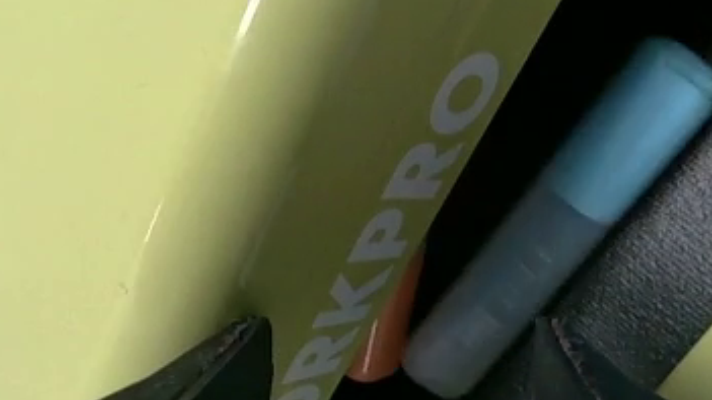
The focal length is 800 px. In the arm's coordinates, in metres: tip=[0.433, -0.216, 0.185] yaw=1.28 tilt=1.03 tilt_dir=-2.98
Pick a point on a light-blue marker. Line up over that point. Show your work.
Light-blue marker: pixel (575, 228)
Where the gripper would land: (596, 304)
Gap right in the image ≈ 0.002 m
Gap up in the image ≈ 0.021 m
Image right, in the arm's axes = (cos(yaw), sin(yaw)) = (cos(1.28), sin(1.28)) = (0.287, 0.958)
Image up, in the arm's axes = (-sin(yaw), cos(yaw)) = (-0.958, 0.287)
Move = gap right × image right + gap up × image up = 0.002 × (0.287, 0.958) + 0.021 × (-0.958, 0.287) = (-0.020, 0.008) m
New position = tip + move = (0.433, -0.216) + (-0.020, 0.008) = (0.413, -0.208) m
Distance to move = √((-0.020)² + 0.008²) = 0.022 m
Lined up before the move (within 0.02 m)? 0.022 ≥ 0.02, so no
